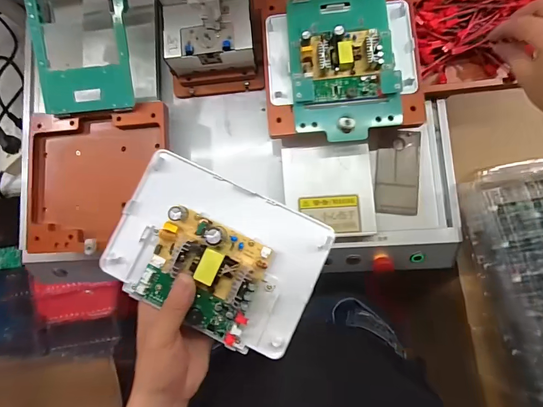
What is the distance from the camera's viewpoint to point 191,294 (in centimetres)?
29.6

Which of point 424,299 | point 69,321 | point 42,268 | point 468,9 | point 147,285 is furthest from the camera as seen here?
point 69,321

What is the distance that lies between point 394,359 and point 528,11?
0.44 m

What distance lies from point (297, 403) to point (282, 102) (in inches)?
15.68

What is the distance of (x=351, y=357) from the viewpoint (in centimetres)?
49.8

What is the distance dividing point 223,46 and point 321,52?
0.421ft

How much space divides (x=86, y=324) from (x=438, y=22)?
1.19 metres

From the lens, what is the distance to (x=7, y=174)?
26.23 inches

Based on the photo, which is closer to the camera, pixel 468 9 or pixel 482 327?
pixel 468 9

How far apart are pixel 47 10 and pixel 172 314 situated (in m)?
0.44

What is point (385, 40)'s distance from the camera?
437mm

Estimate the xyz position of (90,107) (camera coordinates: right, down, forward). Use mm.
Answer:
(-255, -135, 454)

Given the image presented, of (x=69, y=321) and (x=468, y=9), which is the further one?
(x=69, y=321)

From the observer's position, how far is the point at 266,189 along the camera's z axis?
1.583 feet

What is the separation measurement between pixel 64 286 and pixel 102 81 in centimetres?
80.9

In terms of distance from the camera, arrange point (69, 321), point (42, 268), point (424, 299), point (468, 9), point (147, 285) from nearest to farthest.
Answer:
point (147, 285) < point (468, 9) < point (42, 268) < point (424, 299) < point (69, 321)

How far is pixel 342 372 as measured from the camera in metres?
0.49

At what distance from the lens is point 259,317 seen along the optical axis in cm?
31.6

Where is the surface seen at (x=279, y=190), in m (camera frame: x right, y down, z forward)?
(0.009, -0.020, 0.482)

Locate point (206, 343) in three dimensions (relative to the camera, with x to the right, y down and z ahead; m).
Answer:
(-0.066, 0.139, 0.349)

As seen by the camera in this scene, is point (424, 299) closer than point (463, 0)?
No

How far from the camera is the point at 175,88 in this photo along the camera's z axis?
20.31 inches

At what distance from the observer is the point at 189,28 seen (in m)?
0.44
